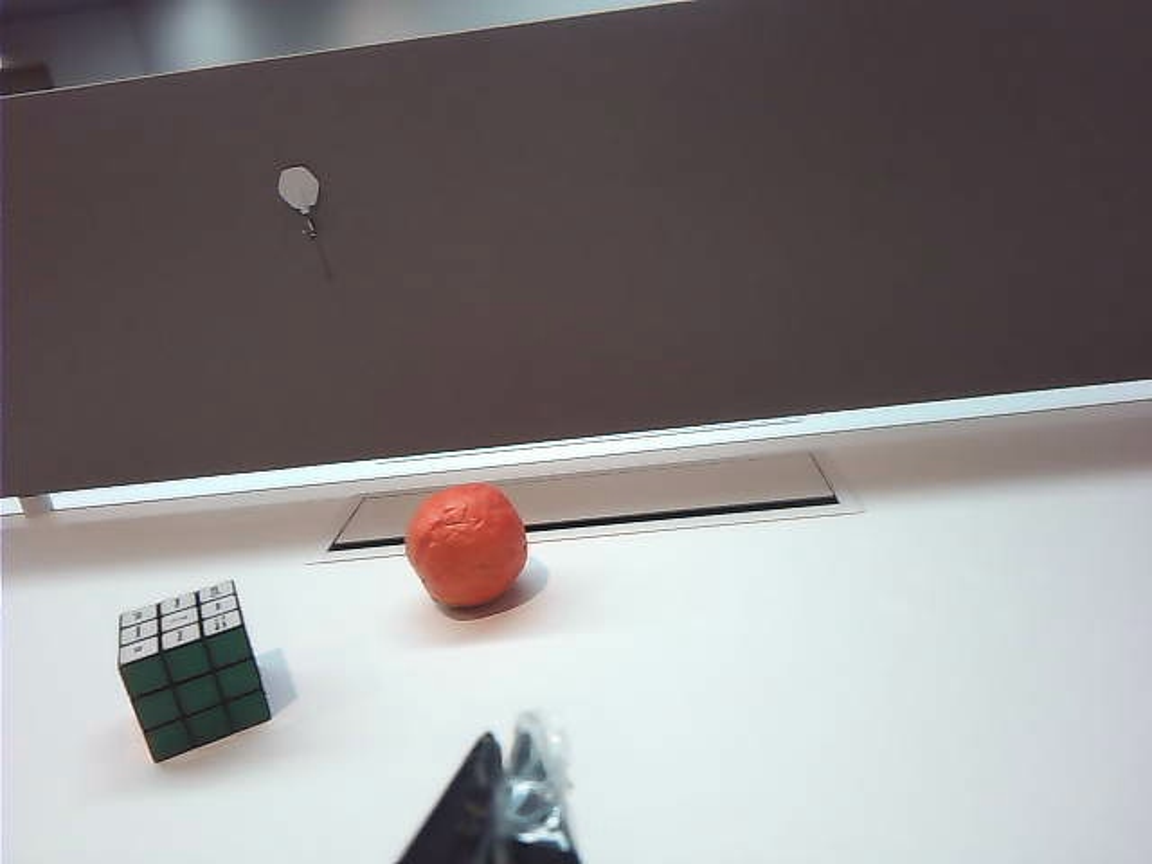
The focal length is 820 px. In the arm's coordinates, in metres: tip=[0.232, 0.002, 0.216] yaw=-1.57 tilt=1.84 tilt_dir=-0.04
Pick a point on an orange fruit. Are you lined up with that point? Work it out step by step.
Orange fruit: at (465, 542)
Spot straight below the gripper: below the picture
Offset right in the picture ≈ -0.085 m
Offset up in the picture ≈ 0.348 m
Picture right, in the arm's axes = (cos(yaw), sin(yaw)) = (cos(-1.57), sin(-1.57)) = (0.001, -1.000)
Picture up, in the arm's axes = (-sin(yaw), cos(yaw)) = (1.000, 0.001)
Move = offset right × picture right + offset up × picture up = -0.085 × (0.001, -1.000) + 0.348 × (1.000, 0.001) = (0.348, 0.085) m
New position = tip + move = (0.232, 0.002) + (0.348, 0.085) = (0.580, 0.087) m
Length of the move = √(0.348² + 0.085²) = 0.358 m
Lined up (within 0.02 m)? 0.358 ≥ 0.02, so no
